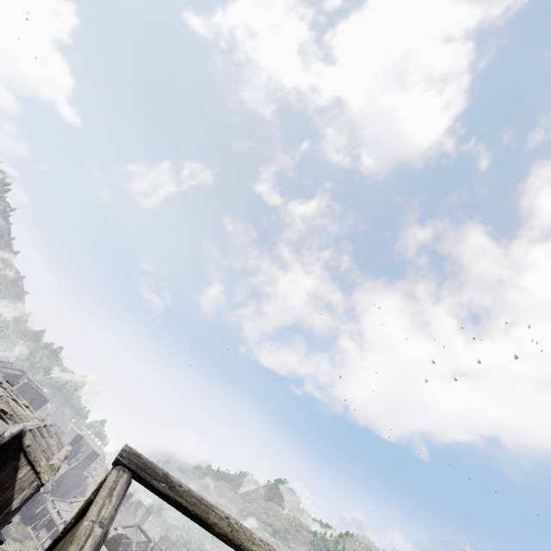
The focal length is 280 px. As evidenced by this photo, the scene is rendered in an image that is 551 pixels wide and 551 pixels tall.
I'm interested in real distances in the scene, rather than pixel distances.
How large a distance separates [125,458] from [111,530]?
22201 mm

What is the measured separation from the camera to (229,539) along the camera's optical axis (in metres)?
5.98

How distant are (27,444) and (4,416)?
4.83 ft

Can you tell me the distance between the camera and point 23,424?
11.5 metres

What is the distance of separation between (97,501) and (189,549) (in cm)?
10595

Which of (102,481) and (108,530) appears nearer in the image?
(108,530)

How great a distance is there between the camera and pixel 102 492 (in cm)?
504

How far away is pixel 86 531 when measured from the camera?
4211 millimetres

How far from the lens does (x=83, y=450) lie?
2254 inches

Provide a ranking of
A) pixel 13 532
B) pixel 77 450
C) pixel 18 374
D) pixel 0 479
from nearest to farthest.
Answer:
pixel 0 479, pixel 13 532, pixel 18 374, pixel 77 450

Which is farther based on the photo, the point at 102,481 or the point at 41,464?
the point at 41,464

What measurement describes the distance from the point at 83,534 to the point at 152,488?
74.6 inches

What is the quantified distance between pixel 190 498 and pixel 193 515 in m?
0.32

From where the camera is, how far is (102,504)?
15.6 feet

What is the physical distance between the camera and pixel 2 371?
50.0 metres

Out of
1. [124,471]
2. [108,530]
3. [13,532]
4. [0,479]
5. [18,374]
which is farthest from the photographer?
[18,374]

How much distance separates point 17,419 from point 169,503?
9979mm

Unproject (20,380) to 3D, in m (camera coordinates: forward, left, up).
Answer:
(46.22, 42.82, -17.55)

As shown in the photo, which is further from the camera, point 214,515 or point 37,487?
point 37,487

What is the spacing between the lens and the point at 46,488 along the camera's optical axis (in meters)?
37.3

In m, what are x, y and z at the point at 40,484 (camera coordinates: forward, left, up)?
(11.07, 9.46, -8.39)

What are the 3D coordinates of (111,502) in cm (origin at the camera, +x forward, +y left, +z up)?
(492, 293, -405)

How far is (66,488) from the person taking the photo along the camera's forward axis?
5291cm
